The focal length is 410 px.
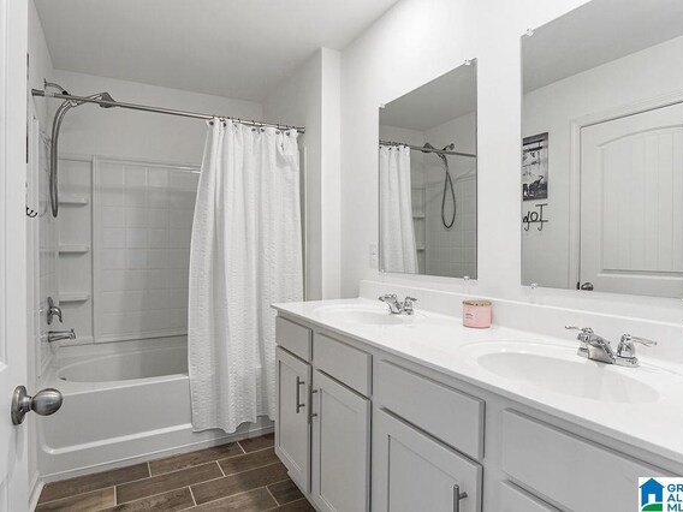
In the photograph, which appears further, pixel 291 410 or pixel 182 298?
pixel 182 298

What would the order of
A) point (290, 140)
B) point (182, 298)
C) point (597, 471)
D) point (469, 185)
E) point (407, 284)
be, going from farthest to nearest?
1. point (182, 298)
2. point (290, 140)
3. point (407, 284)
4. point (469, 185)
5. point (597, 471)

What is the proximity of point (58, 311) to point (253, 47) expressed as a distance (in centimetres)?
208

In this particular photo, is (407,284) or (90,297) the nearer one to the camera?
(407,284)

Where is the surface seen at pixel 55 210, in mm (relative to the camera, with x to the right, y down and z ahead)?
(-1815, -287, 2593)

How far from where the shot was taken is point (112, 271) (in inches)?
124

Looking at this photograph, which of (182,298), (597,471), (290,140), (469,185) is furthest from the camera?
(182,298)

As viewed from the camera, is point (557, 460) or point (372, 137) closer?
point (557, 460)

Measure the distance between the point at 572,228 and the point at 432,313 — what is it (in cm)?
73

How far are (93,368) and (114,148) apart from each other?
64.8 inches

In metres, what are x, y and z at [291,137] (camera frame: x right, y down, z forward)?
(-0.34, -0.80, 2.75)

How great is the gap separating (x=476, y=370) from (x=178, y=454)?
2.12m

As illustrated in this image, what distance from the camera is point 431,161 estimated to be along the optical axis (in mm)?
1956

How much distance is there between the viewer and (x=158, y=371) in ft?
10.6

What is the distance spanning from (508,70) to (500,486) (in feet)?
4.62

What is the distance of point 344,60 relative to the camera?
2611 millimetres

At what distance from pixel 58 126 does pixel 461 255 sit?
2500mm

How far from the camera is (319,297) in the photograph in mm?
2665

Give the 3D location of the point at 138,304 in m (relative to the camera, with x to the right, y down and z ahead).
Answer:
(-1.61, 0.39, 3.23)

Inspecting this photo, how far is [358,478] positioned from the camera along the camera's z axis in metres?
1.40

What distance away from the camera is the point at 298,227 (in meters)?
2.71

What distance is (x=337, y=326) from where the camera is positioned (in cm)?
154

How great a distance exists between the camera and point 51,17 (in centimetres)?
226
